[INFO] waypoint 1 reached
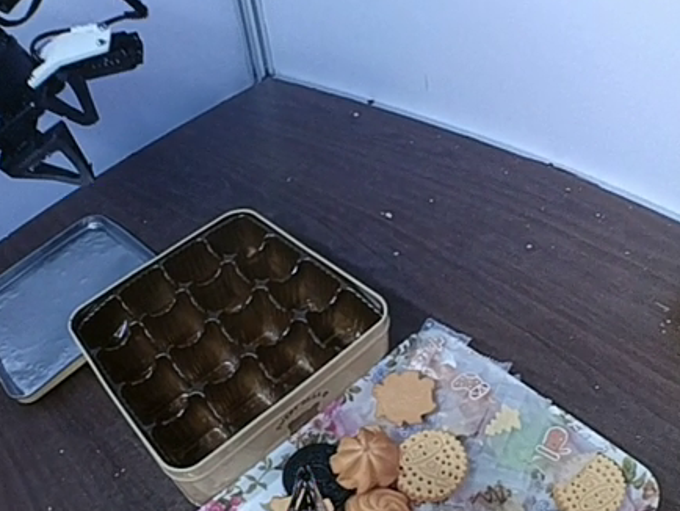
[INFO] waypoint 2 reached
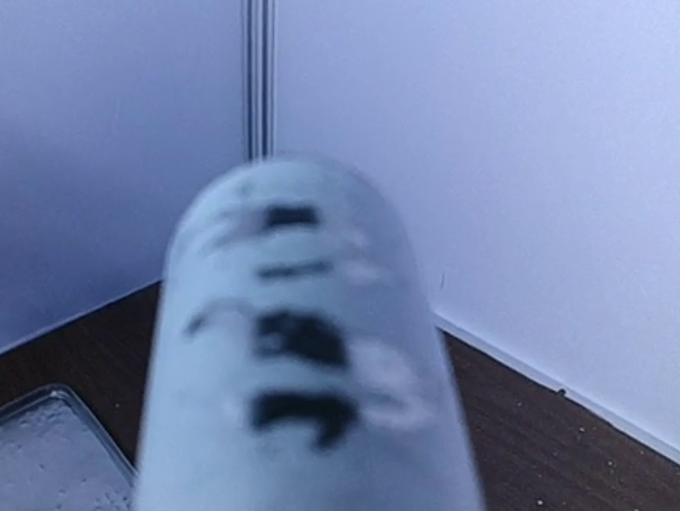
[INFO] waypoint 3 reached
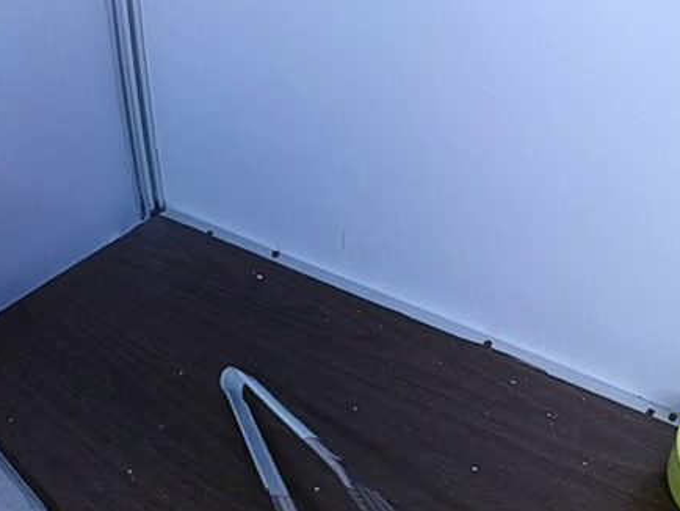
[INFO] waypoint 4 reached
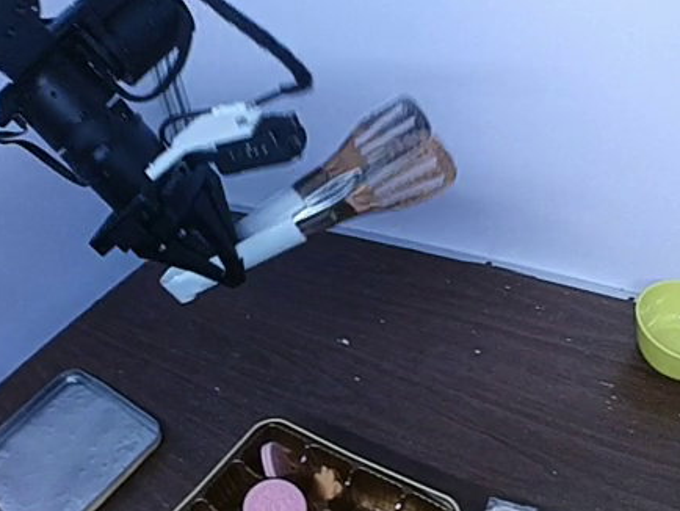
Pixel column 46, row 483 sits four hundred thirty-five millimetres from the camera.
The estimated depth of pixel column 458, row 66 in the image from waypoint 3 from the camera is four hundred twenty-one millimetres.
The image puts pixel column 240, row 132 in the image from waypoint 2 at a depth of seven hundred eighteen millimetres.
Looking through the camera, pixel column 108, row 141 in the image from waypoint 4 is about two hundred ninety-six millimetres away.
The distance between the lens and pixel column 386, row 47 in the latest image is five hundred sixty-eight millimetres.
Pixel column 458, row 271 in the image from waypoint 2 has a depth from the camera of five hundred ninety-three millimetres.
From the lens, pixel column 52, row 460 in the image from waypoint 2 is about three hundred eighty-nine millimetres away.
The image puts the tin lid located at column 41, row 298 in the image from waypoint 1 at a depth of four hundred seventy-one millimetres.
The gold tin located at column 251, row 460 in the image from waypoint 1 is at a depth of three hundred ten millimetres.
